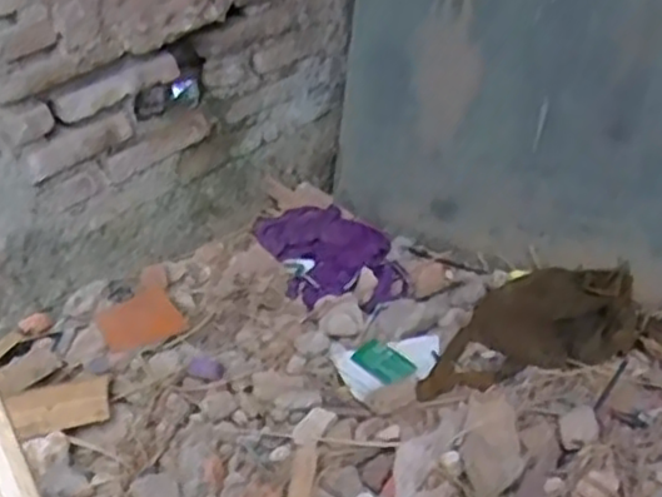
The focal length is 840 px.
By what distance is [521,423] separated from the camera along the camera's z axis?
111.7cm

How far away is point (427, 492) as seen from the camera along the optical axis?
1.063 meters

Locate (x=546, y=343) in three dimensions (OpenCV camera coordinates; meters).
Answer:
(0.307, 0.136, 1.211)

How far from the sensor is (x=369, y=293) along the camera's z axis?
1411mm

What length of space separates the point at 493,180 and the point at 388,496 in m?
0.564

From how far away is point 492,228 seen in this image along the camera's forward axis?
1.421m

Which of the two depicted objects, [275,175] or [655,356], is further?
[275,175]

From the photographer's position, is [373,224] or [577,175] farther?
[373,224]

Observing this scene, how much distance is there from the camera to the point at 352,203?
1644mm

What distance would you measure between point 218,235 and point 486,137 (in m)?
0.538

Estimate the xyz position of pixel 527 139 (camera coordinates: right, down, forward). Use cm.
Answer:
(31.1, -17.2, 134.2)

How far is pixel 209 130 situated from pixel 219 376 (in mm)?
527

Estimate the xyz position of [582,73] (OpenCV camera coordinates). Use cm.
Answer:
(39.4, -27.4, 133.0)

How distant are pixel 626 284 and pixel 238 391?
1.937 ft

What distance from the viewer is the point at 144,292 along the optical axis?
4.856 feet

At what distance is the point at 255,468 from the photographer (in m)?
1.110

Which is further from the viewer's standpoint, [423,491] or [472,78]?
[472,78]

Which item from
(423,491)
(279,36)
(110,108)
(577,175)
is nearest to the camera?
(423,491)

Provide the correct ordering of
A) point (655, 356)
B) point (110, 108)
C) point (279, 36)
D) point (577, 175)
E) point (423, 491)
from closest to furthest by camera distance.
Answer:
point (423, 491)
point (655, 356)
point (577, 175)
point (110, 108)
point (279, 36)

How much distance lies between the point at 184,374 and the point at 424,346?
0.363 metres

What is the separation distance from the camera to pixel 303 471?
1.094 meters

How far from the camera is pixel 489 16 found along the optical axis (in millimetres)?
1400

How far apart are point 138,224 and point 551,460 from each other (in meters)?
0.830
